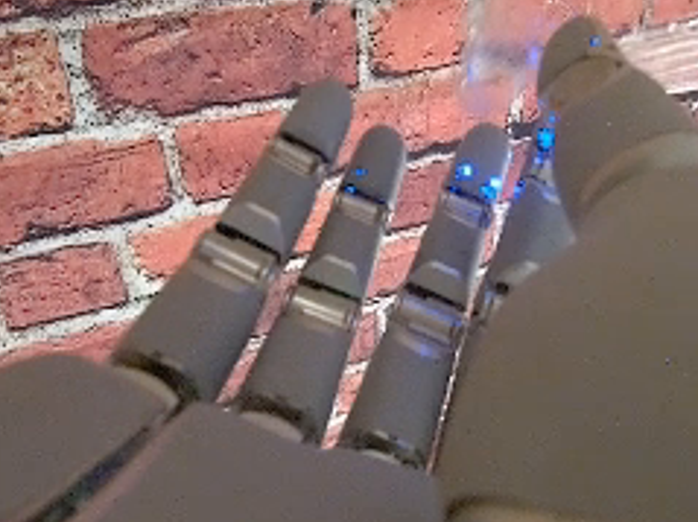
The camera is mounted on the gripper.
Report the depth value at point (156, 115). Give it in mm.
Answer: 475 mm
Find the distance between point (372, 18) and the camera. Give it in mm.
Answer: 501 mm
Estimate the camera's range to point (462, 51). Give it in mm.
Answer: 538 mm
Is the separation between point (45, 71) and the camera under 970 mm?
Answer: yep
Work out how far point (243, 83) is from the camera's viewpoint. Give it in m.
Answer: 0.486 m
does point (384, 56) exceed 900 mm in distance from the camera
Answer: nope
